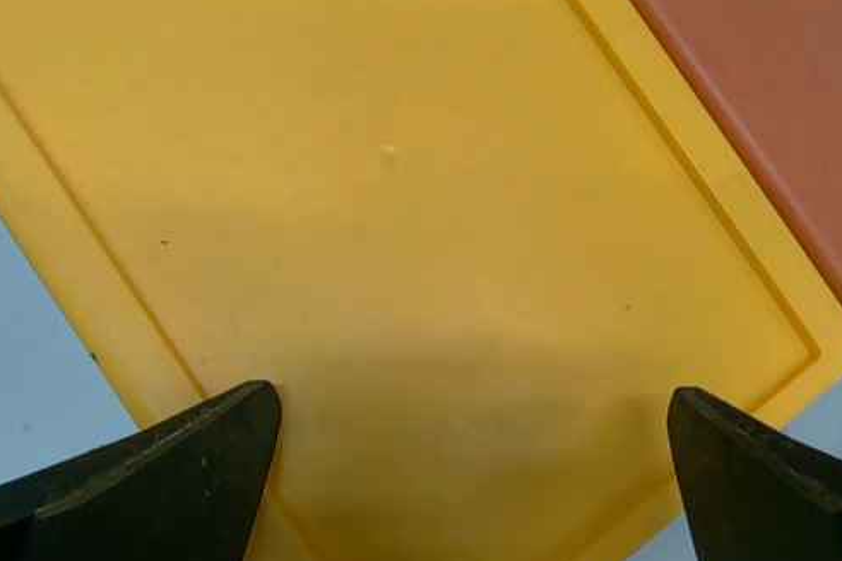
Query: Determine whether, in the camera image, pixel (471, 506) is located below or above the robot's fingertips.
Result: Below
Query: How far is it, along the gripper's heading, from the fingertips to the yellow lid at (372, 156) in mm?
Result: Roughly 56mm
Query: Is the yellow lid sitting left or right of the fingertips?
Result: Left
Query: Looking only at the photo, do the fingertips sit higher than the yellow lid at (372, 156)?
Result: No
